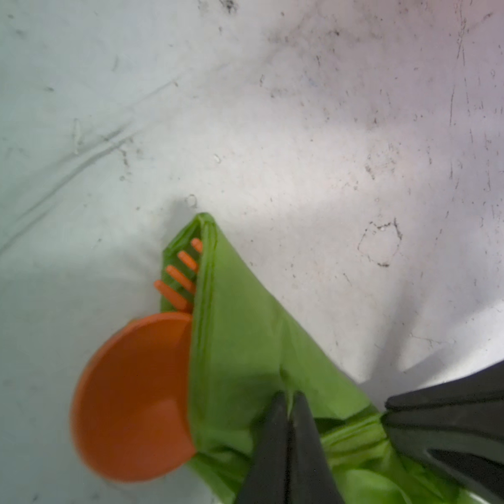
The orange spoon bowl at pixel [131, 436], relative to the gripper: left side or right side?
left
